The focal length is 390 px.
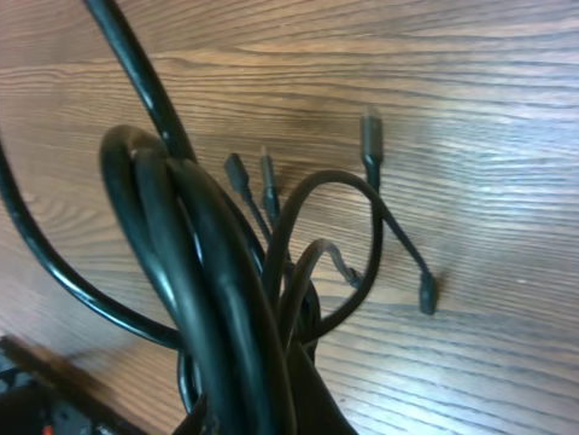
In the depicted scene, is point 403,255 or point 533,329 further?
point 403,255

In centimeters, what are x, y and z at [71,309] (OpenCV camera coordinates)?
(-25.1, 10.6, 44.3)

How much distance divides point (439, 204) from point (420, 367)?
4.05 inches

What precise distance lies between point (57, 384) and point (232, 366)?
1.559 ft

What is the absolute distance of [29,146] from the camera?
49.0 centimetres

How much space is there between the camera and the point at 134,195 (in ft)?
0.245

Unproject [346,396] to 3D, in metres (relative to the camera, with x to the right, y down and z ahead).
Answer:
(0.040, 0.125, 0.273)

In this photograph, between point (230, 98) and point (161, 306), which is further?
point (161, 306)

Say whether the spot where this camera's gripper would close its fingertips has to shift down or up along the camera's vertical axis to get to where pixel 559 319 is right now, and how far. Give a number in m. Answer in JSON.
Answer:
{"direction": "down", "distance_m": 0.020}

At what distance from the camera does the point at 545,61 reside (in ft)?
0.700

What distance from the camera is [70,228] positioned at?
1.453 feet

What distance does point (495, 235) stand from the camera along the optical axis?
0.226 m

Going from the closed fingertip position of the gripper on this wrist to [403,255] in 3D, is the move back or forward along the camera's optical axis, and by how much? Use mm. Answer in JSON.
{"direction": "forward", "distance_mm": 158}

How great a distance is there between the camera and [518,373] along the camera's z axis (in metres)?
0.221

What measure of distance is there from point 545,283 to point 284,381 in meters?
0.205

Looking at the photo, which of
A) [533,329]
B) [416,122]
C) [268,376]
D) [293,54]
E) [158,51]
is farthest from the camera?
[158,51]

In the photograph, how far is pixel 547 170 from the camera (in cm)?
21.3

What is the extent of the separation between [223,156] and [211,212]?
0.263m

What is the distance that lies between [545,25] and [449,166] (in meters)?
0.088

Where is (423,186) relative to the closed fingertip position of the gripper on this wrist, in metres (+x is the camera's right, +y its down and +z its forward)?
(0.086, -0.054, 0.151)

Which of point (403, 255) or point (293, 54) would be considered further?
point (293, 54)

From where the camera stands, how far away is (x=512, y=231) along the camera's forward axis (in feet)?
0.729

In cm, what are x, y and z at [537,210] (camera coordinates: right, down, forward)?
(13.5, -0.4, 21.6)

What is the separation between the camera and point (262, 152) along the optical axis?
307 mm

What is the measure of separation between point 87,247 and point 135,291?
9.2 cm

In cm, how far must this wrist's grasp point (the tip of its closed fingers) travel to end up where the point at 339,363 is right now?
19.7

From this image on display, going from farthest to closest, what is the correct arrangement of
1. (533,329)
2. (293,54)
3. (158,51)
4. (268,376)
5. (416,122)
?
(158,51) → (293,54) → (416,122) → (533,329) → (268,376)
